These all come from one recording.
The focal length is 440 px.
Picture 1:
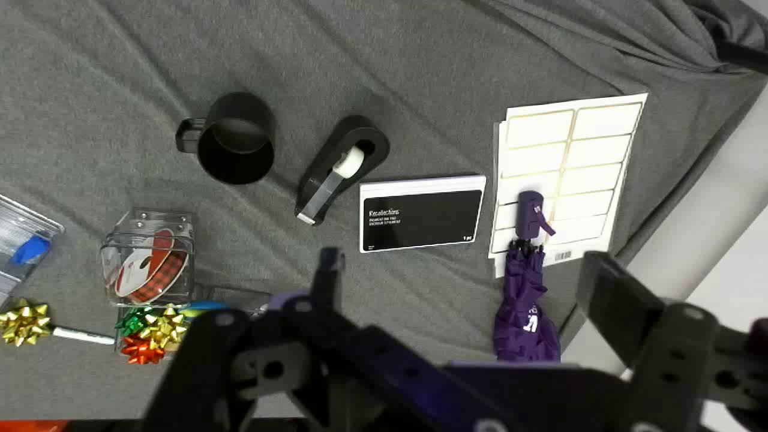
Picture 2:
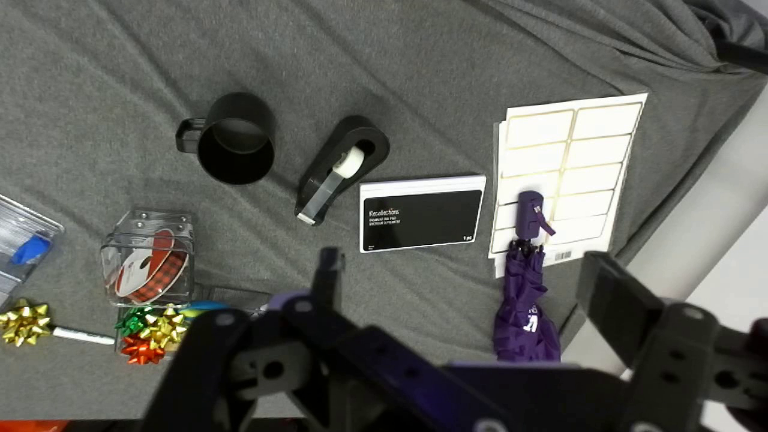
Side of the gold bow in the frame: left.
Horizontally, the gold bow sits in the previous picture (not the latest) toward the left.
